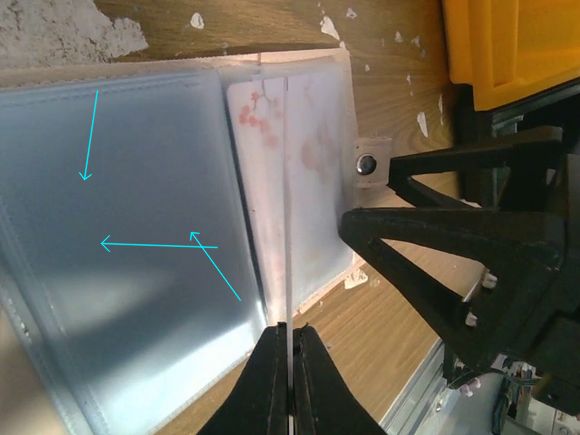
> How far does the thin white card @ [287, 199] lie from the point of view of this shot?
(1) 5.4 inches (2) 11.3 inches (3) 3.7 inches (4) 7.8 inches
(1)
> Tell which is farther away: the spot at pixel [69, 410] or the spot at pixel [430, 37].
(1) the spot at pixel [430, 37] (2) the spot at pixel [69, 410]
(1)
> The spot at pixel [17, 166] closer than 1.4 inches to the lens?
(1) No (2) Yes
(1)
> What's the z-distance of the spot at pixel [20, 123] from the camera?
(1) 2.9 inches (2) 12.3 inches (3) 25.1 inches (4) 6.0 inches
(1)
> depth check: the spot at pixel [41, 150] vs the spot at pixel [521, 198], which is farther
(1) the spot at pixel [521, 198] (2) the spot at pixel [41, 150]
(1)
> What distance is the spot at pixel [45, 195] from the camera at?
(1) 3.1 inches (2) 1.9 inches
(1)
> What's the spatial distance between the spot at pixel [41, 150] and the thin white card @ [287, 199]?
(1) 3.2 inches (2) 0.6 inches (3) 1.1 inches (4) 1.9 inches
(1)
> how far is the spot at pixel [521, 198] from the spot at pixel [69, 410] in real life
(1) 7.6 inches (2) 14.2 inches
(1)
